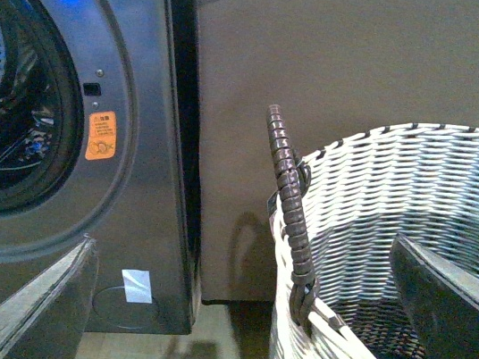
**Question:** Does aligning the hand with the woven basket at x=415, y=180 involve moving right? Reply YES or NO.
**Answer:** YES

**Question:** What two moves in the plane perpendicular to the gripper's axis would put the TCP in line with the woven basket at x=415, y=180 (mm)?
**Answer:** right by 248 mm and down by 165 mm

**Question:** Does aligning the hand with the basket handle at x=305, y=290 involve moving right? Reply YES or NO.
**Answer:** YES

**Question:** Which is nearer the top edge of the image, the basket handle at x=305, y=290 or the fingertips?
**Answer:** the fingertips

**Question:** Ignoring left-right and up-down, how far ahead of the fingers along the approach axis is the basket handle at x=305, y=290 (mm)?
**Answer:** 53 mm

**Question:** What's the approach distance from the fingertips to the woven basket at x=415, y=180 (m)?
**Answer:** 0.292 m

